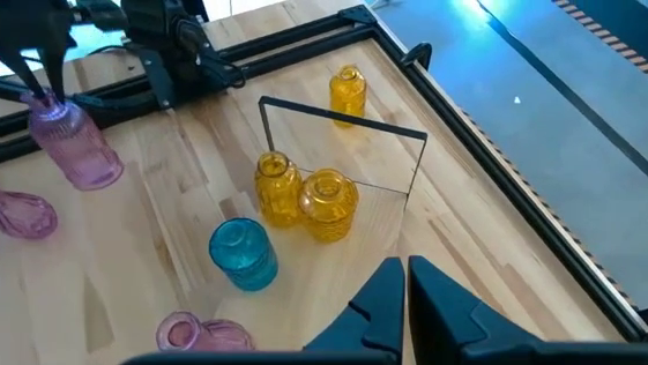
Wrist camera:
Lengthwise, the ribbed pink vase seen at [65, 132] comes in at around 13 centimeters.
